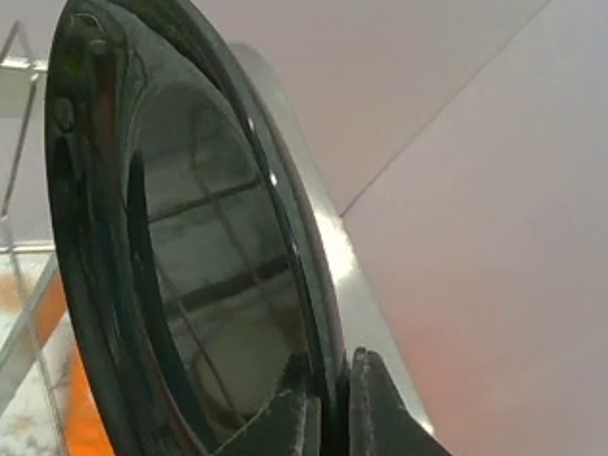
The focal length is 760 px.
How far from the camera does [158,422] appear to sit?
0.675 ft

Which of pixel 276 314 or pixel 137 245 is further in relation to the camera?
pixel 137 245

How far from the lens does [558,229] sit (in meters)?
0.552

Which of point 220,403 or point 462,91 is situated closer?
point 220,403

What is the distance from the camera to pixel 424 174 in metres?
0.679

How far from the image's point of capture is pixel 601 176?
52.5 cm

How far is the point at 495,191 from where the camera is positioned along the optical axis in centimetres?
60.7

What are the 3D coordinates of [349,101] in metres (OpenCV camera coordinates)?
(0.037, -0.103, 0.621)

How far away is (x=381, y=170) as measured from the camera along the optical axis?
0.723 meters

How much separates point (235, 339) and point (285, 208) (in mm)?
61

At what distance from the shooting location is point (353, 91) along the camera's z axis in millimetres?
610

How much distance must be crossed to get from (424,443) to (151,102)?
0.119 metres

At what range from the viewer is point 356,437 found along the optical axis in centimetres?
9.6

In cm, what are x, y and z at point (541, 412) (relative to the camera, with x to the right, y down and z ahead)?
(17.9, 13.9, 55.5)

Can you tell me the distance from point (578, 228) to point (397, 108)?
0.189 m

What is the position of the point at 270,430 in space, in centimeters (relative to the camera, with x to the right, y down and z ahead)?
(-0.4, 2.7, 9.9)

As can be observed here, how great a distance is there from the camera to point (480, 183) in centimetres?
62.2

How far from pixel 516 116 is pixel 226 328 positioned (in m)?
0.467

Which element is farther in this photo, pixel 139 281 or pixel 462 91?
pixel 462 91

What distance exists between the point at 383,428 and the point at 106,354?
13.8 cm

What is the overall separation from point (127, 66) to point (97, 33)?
1.2 cm

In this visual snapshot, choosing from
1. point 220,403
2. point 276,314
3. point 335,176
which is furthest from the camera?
point 335,176

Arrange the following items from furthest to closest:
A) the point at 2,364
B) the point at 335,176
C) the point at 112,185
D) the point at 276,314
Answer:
1. the point at 335,176
2. the point at 2,364
3. the point at 112,185
4. the point at 276,314
